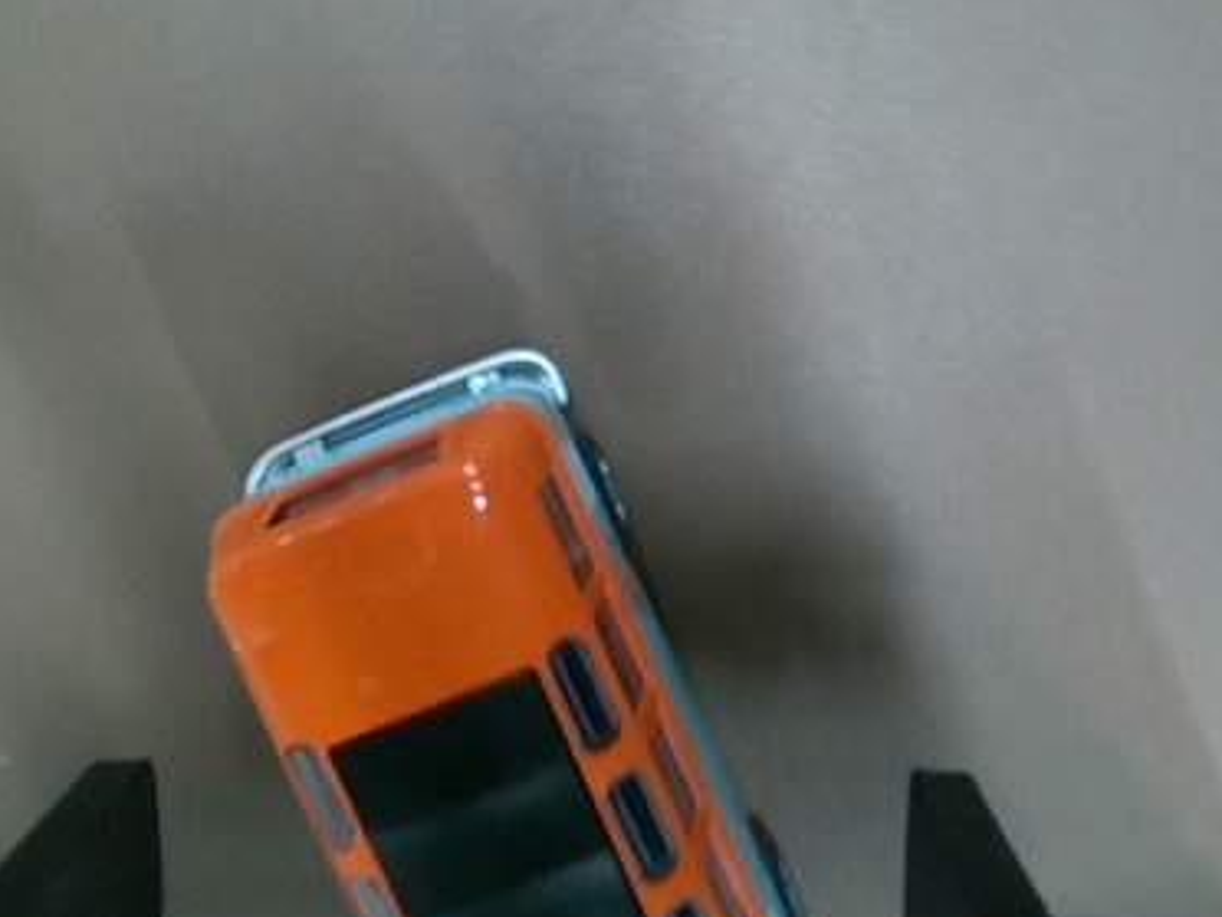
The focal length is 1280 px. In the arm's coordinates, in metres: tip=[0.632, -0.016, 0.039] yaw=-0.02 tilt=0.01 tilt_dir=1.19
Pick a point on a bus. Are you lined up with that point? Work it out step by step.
Bus: pixel (454, 662)
Going straight down, the gripper lands at: (545, 803)
Error right in the picture ≈ -0.009 m
Error up in the picture ≈ 0.025 m
Picture right, in the arm's axes = (cos(yaw), sin(yaw)) = (cos(-0.02), sin(-0.02)) = (1.000, -0.020)
Picture up, in the arm's axes = (-sin(yaw), cos(yaw)) = (0.020, 1.000)
Move = error right * picture right + error up * picture up = -0.009 * (1.000, -0.020) + 0.025 * (0.020, 1.000) = (-0.008, 0.025) m
Goal = tip + move = (0.632, -0.016) + (-0.008, 0.025) = (0.624, 0.009) m
Distance to move = sqrt((-0.008)^2 + 0.025^2) = 0.026 m
Lined up (within 0.02 m)? 0.026 >= 0.02, so no
